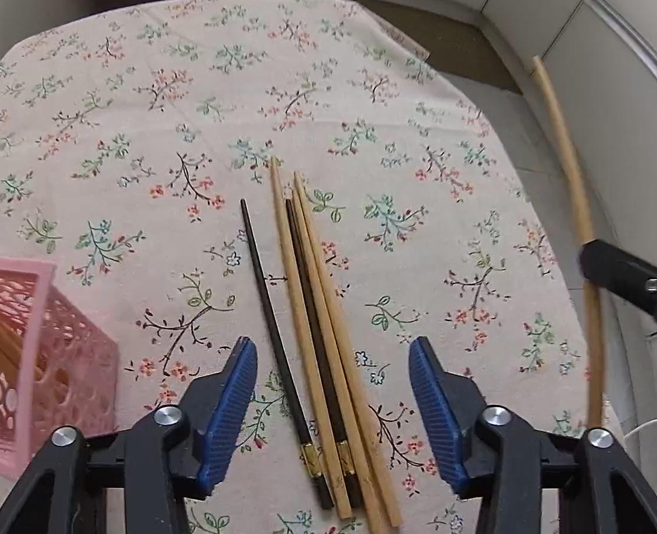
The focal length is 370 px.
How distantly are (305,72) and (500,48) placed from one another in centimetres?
98.6

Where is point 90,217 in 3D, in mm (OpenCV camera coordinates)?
(-164, -33, 213)

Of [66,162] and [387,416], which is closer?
[387,416]

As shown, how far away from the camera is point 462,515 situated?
0.18 m

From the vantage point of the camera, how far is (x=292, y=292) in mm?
219

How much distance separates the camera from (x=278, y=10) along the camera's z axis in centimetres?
34.1

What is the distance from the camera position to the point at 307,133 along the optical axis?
0.917 ft

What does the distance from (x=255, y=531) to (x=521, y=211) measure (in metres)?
0.32

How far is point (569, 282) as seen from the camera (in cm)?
62.5

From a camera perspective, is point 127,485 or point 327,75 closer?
point 127,485

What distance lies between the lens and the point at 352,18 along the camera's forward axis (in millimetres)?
363

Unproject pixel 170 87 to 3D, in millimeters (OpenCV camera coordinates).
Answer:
(-141, -158, 275)

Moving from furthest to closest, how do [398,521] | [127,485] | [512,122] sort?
[512,122], [398,521], [127,485]

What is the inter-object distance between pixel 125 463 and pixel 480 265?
10.18 inches

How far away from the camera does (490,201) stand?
0.29 meters

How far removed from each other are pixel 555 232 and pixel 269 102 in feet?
2.18

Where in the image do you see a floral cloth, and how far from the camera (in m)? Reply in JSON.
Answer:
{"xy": [217, 106], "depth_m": 0.275}

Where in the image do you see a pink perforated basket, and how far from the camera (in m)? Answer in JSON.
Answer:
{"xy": [80, 363], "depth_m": 0.129}

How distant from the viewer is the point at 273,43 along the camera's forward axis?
320mm
